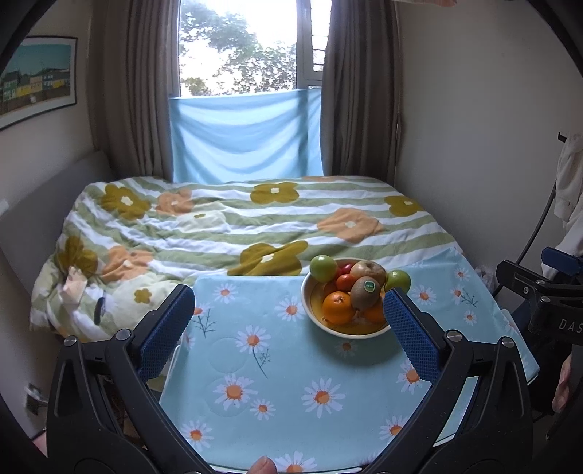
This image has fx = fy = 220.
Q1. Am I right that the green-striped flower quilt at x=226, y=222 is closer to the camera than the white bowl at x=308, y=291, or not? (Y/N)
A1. N.

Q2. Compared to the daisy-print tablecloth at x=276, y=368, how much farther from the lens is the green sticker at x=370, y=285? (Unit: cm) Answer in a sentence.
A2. The range offset of the green sticker at x=370, y=285 beyond the daisy-print tablecloth at x=276, y=368 is 4.6 centimetres.

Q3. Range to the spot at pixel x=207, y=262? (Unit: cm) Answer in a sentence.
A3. The spot at pixel x=207, y=262 is at a depth of 79.6 centimetres.

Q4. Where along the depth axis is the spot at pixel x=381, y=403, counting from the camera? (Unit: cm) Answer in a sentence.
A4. Along the camera's viewing axis, the spot at pixel x=381, y=403 is 23.6 centimetres out.

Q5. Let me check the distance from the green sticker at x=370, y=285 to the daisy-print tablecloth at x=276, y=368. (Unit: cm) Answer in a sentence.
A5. A string stretched from the green sticker at x=370, y=285 to the daisy-print tablecloth at x=276, y=368 would measure 20.7 centimetres.

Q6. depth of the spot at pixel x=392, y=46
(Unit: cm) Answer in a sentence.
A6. The spot at pixel x=392, y=46 sits 106.4 centimetres from the camera.

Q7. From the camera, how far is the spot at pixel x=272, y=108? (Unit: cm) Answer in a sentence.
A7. Seen from the camera, the spot at pixel x=272, y=108 lies at a depth of 143.8 centimetres.

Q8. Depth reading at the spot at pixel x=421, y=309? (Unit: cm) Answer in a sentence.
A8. The spot at pixel x=421, y=309 has a depth from the camera of 38.1 centimetres.

